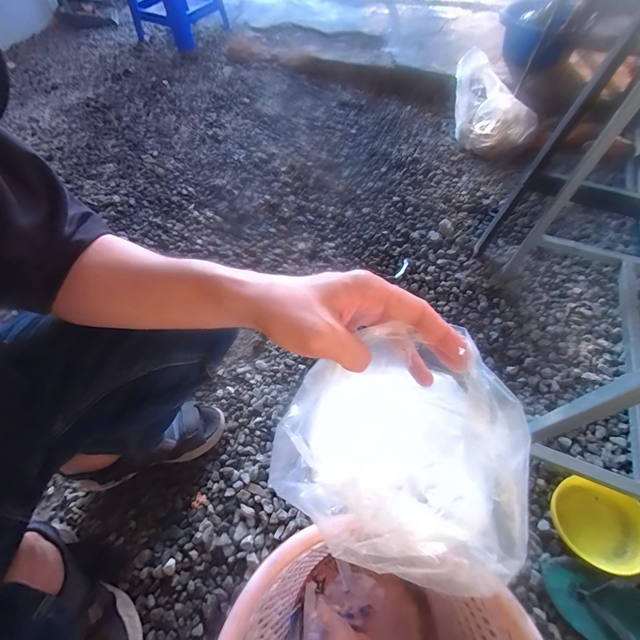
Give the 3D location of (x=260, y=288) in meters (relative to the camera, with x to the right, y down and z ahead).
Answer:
(-0.044, -0.023, 0.235)

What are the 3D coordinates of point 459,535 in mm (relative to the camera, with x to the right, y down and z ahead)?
(108, 168, 248)

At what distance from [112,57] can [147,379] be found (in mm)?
1933

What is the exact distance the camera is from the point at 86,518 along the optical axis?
60.2cm

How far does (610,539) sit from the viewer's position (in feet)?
1.736

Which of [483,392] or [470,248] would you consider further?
[470,248]

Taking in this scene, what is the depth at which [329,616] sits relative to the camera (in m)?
0.417

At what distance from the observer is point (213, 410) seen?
673mm

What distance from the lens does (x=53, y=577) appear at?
1.407ft

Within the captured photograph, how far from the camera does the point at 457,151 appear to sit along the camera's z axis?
3.657 ft

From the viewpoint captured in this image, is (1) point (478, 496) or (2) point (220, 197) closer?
(1) point (478, 496)

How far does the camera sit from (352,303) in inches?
9.07

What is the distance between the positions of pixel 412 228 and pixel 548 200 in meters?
0.406

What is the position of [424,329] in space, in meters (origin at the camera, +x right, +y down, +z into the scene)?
(0.079, 0.007, 0.241)

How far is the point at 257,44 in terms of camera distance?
1.450 m

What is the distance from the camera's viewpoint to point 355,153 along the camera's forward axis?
1.113 metres

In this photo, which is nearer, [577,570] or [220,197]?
[577,570]

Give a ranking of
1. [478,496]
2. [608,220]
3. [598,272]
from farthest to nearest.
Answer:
[608,220]
[598,272]
[478,496]

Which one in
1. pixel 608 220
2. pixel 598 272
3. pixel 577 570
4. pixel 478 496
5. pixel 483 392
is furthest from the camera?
pixel 608 220

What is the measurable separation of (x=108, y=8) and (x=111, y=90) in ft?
2.864

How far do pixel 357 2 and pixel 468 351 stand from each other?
227.6 centimetres

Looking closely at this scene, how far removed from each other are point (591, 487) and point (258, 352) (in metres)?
0.704

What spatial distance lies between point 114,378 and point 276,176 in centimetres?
89.3
